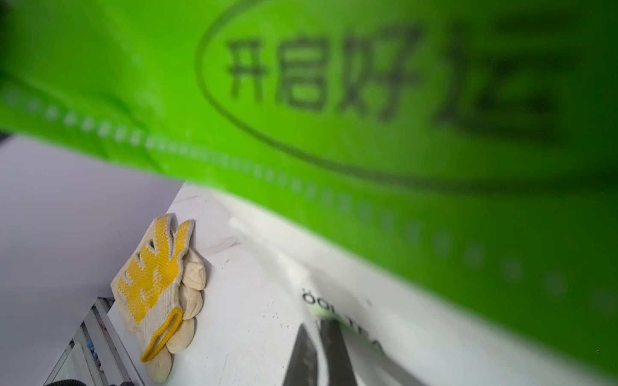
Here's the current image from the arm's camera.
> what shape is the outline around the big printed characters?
It's an oval.
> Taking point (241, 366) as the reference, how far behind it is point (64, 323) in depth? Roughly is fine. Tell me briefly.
Point (64, 323) is 21 centimetres farther back.
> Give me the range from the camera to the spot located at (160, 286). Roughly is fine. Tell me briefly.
Around 42 centimetres.
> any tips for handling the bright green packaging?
Grip it gently, since it looks like thin plastic that could tear along the dotted line.
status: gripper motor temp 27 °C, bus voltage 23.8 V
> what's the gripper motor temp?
27 °C
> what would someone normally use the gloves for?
protecting hands during manual work
